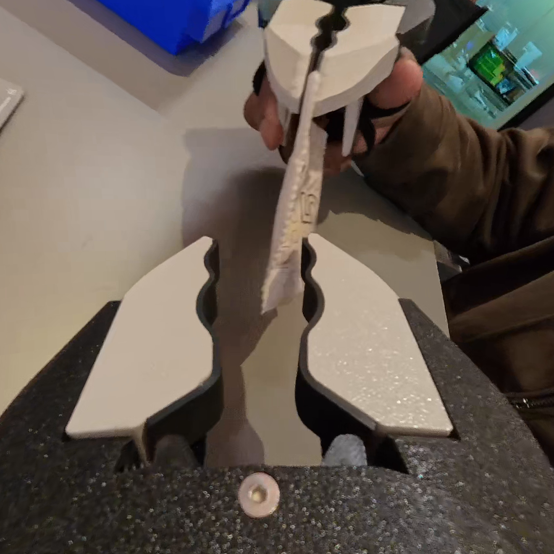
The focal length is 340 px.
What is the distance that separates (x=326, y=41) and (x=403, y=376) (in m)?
0.166

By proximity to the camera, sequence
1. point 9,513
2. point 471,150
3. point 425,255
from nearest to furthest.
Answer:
point 9,513
point 471,150
point 425,255

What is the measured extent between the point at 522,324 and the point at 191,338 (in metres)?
0.326

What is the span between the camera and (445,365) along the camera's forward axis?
7.8 centimetres

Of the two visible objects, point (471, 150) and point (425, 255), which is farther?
point (425, 255)

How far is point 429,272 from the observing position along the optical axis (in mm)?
361

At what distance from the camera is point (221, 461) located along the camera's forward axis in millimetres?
159

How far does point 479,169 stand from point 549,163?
66mm

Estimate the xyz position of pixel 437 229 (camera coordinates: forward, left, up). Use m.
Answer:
(0.385, -0.179, 0.055)

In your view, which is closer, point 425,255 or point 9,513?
point 9,513

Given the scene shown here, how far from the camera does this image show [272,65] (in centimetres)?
14.1

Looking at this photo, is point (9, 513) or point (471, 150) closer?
point (9, 513)

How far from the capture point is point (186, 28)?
27.5 centimetres

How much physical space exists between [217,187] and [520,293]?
286 mm

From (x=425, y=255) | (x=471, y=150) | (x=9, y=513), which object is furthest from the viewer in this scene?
(x=425, y=255)

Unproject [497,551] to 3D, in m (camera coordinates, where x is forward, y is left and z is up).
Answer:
(0.047, -0.029, -0.036)

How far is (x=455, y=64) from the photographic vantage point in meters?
3.879

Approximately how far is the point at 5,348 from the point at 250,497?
132mm

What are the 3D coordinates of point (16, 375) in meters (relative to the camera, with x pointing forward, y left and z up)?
(0.130, 0.103, -0.039)

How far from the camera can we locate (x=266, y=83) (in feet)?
0.615

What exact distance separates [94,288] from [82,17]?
0.241m

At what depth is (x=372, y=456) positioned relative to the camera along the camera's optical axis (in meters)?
0.068

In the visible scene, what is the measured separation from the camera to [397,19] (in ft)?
0.508
